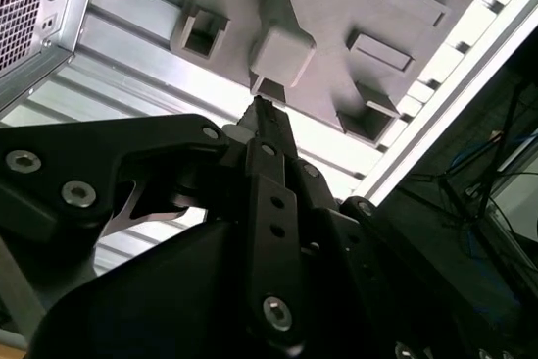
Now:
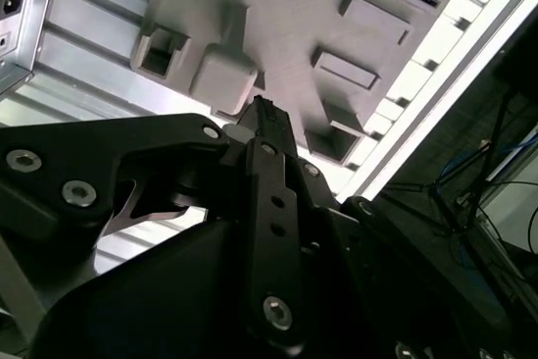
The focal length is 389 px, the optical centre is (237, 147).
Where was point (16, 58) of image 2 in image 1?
[59, 39]
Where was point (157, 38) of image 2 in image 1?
[199, 20]
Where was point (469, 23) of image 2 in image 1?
[503, 5]
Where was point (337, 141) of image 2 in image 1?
[369, 123]
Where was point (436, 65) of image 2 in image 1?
[468, 47]
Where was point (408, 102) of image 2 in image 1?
[439, 84]
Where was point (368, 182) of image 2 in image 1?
[395, 166]
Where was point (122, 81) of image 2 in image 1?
[160, 63]
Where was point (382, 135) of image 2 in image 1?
[412, 118]
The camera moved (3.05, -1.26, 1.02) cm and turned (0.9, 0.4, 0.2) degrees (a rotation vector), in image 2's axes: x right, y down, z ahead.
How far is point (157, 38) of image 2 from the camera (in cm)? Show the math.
In image 1: (199, 20)
Lens distortion: small
With the camera's turn undone = (199, 20) rotated by (-0.9, -0.4, -0.2) degrees = (196, 27)
Parallax in x = 196 - 157 = 39 px
Pixels from centre = 196 - 237 = -41 px
Depth = (focal length * move right - pixels from centre * move ahead) / parallax = (389 * 3.05 - (-41) * 1.02) / 39 = (1186.45 - (-41.82)) / 39 = 1228.27 / 39 = 31.5 cm
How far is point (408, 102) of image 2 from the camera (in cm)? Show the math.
In image 1: (439, 84)
Lens distortion: small
With the camera's turn undone = (439, 84) rotated by (-0.9, -0.4, -0.2) degrees = (435, 90)
Parallax in x = 435 - 408 = 27 px
Pixels from centre = 435 - 237 = 198 px
Depth = (focal length * move right - pixels from centre * move ahead) / parallax = (389 * 3.05 - 198 * 1.02) / 27 = (1186.45 - 201.96) / 27 = 984.49 / 27 = 36.5 cm
